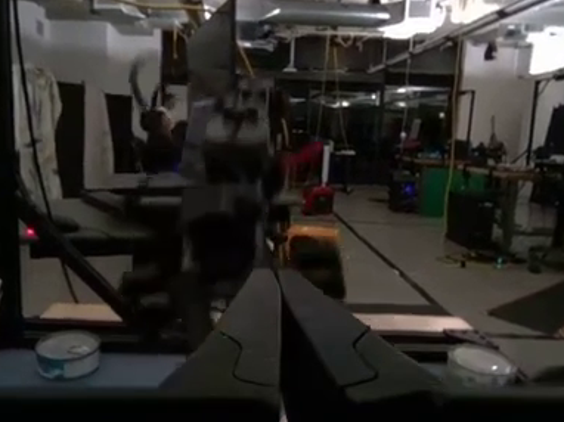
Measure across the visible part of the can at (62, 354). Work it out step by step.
Real span ~ 8.1 cm
Opposite edges: (36, 354), (99, 354)
Apparent span = 99 - 36 = 63 px
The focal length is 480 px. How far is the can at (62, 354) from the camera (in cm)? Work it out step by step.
Depth = focal length * real span / apparent span = 480 * 8.1 / 63 = 61.7 cm
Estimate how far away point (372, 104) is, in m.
5.536
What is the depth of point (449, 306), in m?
3.144
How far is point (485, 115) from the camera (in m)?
5.179
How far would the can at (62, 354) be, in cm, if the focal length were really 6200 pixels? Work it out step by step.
Depth = focal length * real span / apparent span = 6200 * 8.1 / 63 = 797.1 cm
